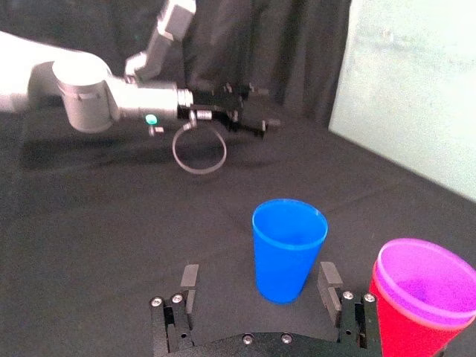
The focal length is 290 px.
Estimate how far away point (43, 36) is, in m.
0.673
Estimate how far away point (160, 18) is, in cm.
33.0
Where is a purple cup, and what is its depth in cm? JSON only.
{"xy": [424, 281], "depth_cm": 22.5}
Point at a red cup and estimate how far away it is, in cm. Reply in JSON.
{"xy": [401, 333], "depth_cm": 19.0}
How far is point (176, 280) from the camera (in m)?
0.292
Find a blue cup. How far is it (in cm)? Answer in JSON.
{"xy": [289, 249], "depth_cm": 22.4}
